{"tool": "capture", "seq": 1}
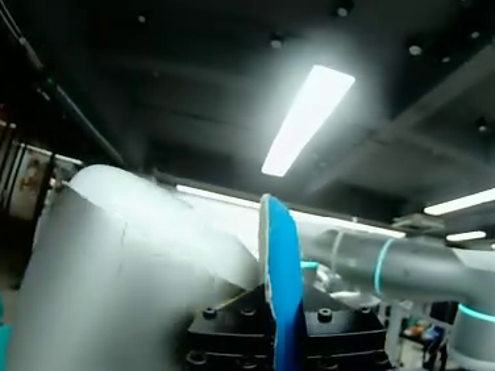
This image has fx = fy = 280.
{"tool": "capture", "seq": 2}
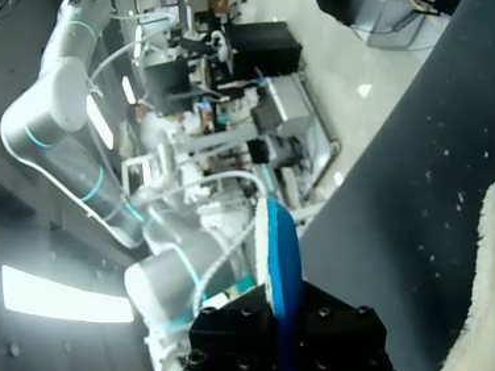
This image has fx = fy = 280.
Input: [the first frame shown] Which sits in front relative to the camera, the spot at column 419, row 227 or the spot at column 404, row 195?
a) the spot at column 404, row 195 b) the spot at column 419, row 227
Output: a
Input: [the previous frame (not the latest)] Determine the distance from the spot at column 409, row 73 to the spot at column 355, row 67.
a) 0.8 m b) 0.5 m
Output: b
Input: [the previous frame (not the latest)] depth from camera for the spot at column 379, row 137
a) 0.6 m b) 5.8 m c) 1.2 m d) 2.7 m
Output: d
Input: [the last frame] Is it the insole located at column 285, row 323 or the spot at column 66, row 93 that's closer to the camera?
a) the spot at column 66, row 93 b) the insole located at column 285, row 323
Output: b
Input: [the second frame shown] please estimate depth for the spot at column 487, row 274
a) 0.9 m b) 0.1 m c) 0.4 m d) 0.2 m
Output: b
